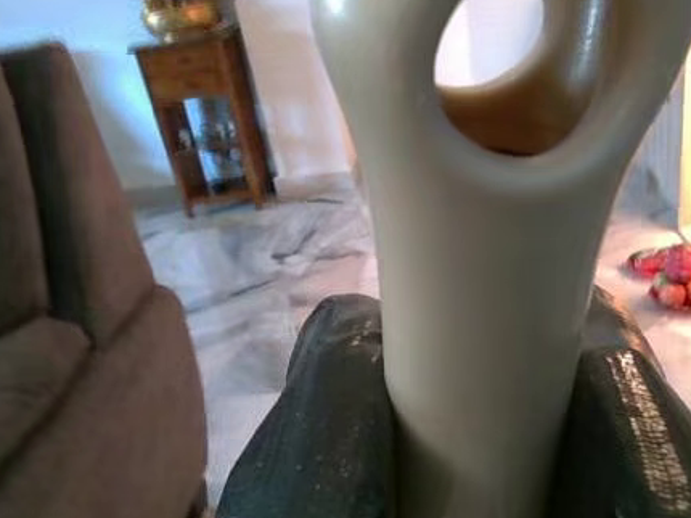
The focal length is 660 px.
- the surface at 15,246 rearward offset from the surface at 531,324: 798 mm
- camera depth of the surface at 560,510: 67 mm
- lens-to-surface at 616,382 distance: 67 mm
